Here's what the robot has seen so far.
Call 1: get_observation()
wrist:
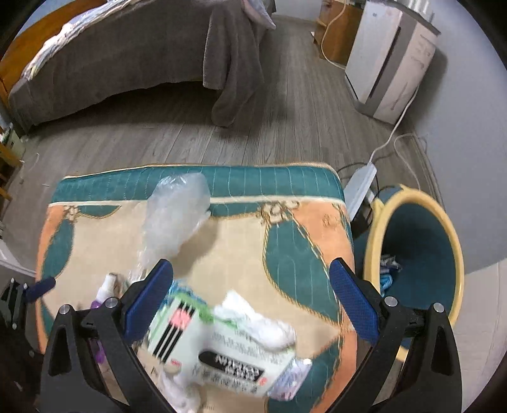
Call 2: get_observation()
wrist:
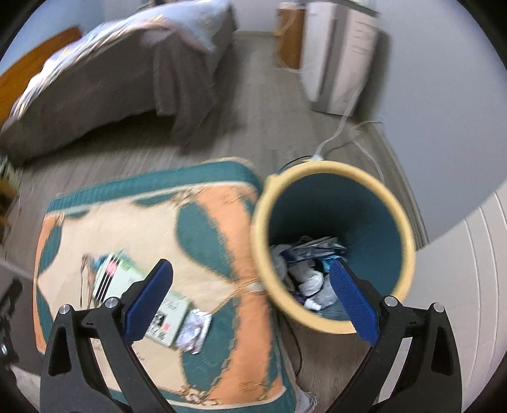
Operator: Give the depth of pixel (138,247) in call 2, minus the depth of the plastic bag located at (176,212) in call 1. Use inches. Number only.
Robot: 3.4
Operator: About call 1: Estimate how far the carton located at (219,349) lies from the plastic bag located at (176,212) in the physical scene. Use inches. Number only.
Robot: 5.3
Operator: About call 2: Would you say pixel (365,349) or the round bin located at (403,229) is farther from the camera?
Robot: pixel (365,349)
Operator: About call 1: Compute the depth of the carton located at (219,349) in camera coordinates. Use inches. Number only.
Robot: 5.5
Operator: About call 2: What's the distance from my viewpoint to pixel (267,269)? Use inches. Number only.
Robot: 8.4
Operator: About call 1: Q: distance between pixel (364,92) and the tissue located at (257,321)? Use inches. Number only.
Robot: 37.0
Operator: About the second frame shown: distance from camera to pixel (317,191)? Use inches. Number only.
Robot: 12.9
